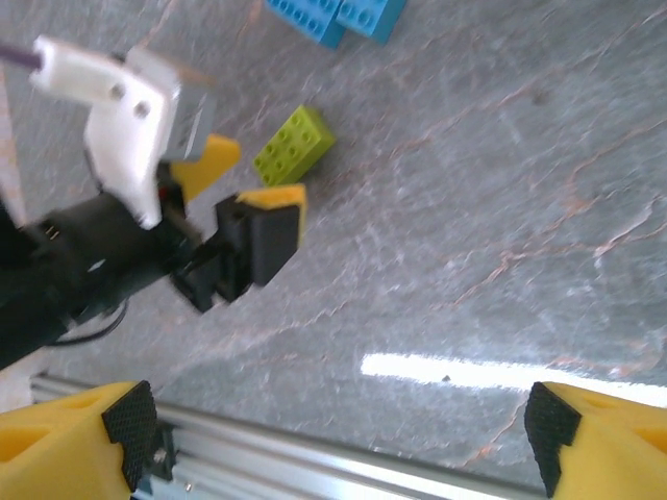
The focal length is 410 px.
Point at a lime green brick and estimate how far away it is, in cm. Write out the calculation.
Pixel: (304, 138)
Opposite edges: (263, 181), (321, 119)
Span in the image = √((321 - 263)² + (181 - 119)²) = 85 px
Real span ≈ 6.6 cm
Distance = focal length · real span / span in the image = 410 · 6.6 / 85 = 31.8 cm
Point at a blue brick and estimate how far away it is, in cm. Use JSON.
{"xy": [311, 16], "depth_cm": 28.2}
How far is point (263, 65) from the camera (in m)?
0.335
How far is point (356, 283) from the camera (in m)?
0.304
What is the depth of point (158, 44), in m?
0.410
